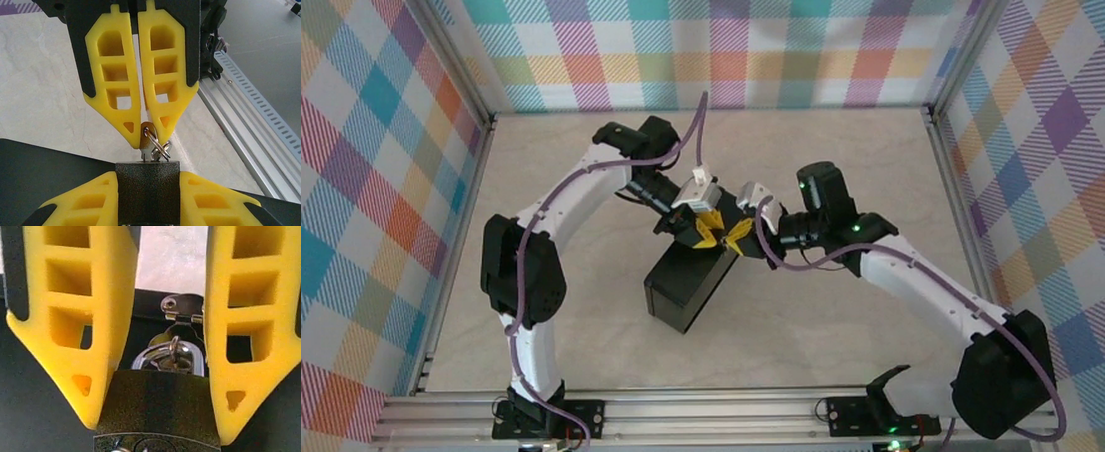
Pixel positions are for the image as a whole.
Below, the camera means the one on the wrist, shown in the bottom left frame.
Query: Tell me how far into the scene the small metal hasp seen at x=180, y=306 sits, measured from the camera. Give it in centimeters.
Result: Approximately 16 centimeters.
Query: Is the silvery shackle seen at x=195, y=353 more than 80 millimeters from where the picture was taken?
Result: Yes
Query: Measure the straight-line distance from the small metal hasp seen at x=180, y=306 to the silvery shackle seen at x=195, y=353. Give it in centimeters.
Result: The distance is about 3 centimeters.
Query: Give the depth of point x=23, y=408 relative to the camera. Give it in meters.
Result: Maybe 0.15 meters.
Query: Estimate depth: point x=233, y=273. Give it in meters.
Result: About 0.09 meters from the camera.
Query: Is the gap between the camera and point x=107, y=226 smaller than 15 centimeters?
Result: Yes
